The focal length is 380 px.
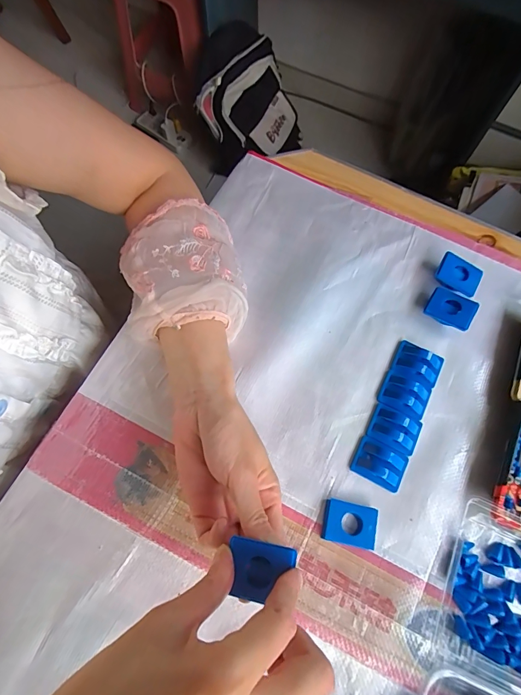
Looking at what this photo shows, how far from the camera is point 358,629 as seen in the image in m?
0.296

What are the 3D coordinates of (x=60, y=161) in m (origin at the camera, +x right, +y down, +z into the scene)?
(-0.169, -0.158, 0.321)

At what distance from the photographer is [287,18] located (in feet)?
4.180

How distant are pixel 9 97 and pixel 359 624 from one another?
483 millimetres

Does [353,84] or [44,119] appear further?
[353,84]

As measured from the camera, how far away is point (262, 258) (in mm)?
406

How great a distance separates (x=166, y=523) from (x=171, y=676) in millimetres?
158

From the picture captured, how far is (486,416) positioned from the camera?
354 millimetres

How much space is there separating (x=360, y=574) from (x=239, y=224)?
0.355 metres

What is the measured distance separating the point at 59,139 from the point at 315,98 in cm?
155.8

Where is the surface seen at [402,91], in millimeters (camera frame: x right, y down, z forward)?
(480, -863, 1278)

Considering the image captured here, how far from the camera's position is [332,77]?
144.0 centimetres

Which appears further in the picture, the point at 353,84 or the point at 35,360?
the point at 353,84

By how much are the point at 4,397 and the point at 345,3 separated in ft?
4.322

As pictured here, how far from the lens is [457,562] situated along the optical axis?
1.018 feet

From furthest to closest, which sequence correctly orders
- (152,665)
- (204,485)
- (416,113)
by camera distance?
(416,113) → (204,485) → (152,665)

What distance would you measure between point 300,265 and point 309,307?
4.9cm

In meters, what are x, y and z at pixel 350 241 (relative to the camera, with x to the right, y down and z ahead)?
(0.097, -0.115, 0.408)

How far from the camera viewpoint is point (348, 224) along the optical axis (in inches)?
16.35

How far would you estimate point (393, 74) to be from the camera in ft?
4.148

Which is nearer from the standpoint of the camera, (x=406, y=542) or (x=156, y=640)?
(x=156, y=640)

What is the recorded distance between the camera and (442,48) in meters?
1.005

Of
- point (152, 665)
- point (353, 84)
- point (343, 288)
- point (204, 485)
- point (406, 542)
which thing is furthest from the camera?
point (353, 84)
